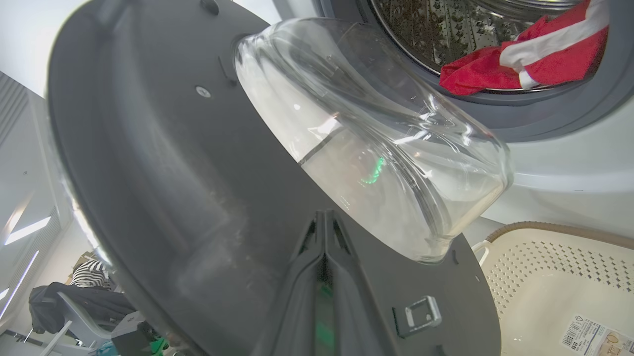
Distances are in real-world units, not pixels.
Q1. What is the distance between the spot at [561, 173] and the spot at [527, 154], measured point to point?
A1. 0.047 metres.

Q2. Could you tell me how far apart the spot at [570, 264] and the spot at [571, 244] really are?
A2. 0.038 metres.

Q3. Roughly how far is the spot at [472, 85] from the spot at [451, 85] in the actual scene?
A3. 0.028 metres.

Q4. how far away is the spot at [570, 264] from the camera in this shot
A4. 0.371 metres.

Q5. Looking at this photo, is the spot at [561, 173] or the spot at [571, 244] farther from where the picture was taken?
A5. The spot at [571, 244].

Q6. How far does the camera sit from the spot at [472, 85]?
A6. 0.357 metres.

